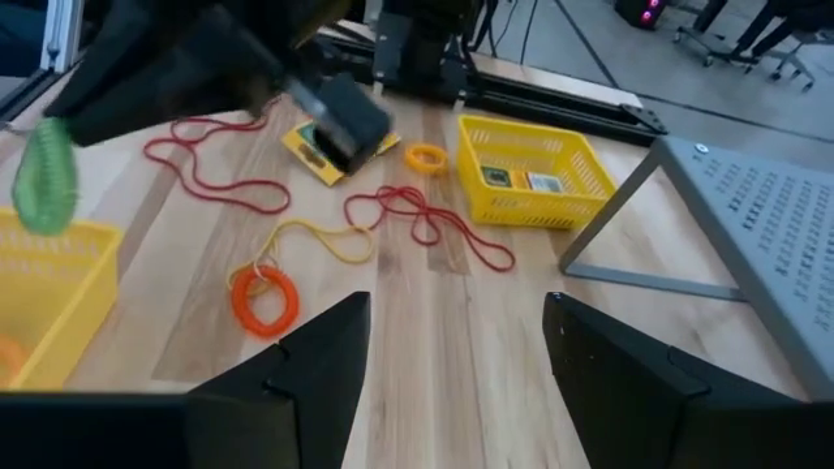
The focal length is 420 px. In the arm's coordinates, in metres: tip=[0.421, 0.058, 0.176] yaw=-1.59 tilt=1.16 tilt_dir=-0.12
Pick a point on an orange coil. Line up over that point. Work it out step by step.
Orange coil: pixel (265, 300)
Spot straight below the gripper: below the picture
Offset right in the picture: about -0.080 m
Offset up in the picture: about 0.118 m
Picture right, in the arm's axes = (cos(yaw), sin(yaw)) = (cos(-1.59), sin(-1.59)) = (-0.019, -1.000)
Picture up, in the arm's axes = (-sin(yaw), cos(yaw)) = (1.000, -0.019)
Move = offset right * picture right + offset up * picture up = -0.080 * (-0.019, -1.000) + 0.118 * (1.000, -0.019) = (0.120, 0.078) m
New position = tip + move = (0.421, 0.058) + (0.120, 0.078) = (0.541, 0.136) m
Distance to move = sqrt(0.120^2 + 0.078^2) = 0.143 m
Lined up before moving (within 0.02 m)? 0.143 >= 0.02, so no
